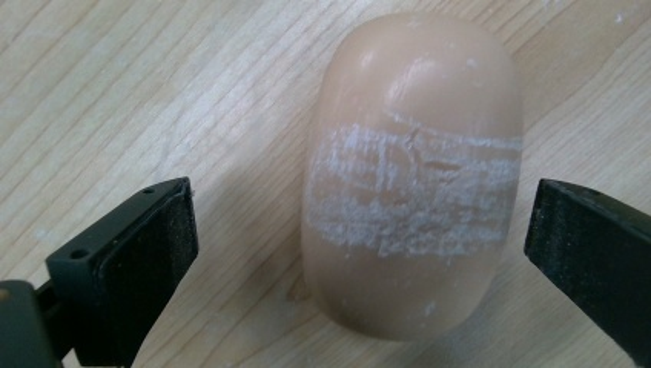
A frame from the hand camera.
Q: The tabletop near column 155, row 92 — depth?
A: Around 104 mm.
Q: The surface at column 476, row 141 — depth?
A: Around 85 mm.
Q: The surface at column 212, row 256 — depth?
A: Around 114 mm.
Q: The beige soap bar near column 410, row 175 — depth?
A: Around 85 mm.
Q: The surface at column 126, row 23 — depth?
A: Around 101 mm.
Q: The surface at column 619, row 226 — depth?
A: Around 64 mm.
